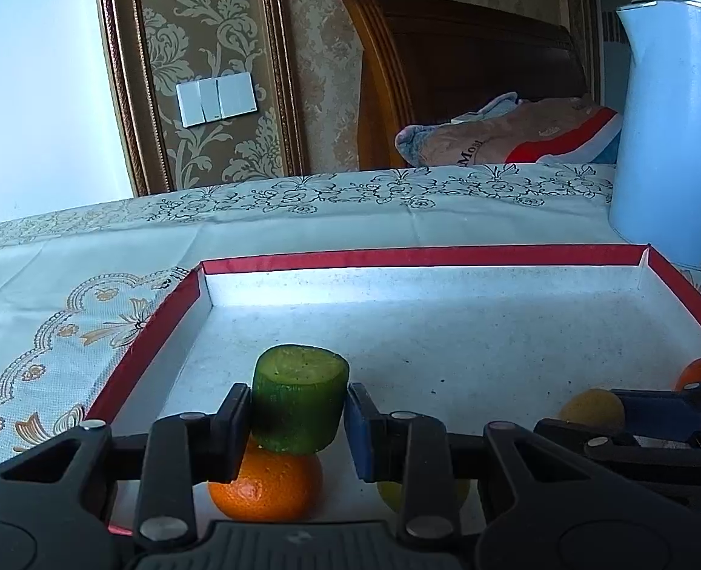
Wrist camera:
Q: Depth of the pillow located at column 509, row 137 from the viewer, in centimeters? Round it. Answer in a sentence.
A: Looking through the camera, the pillow located at column 509, row 137 is about 104 cm away.
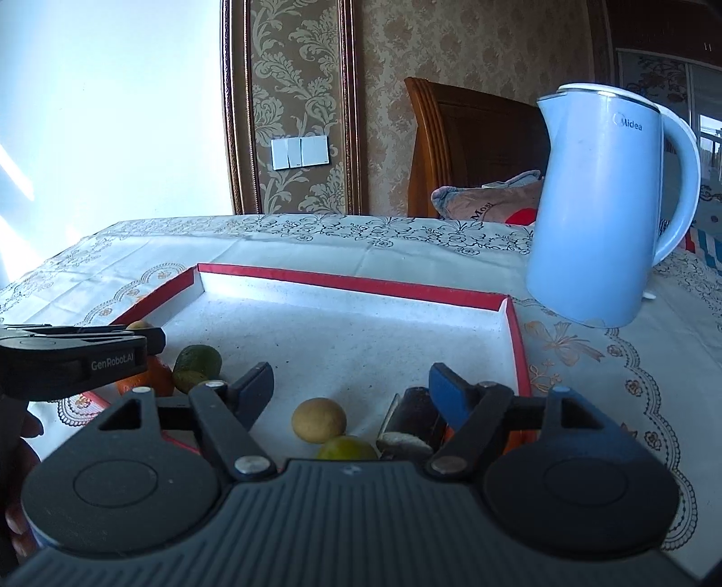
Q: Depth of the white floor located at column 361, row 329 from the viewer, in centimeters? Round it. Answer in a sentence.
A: Looking through the camera, the white floor located at column 361, row 329 is about 28 cm away.
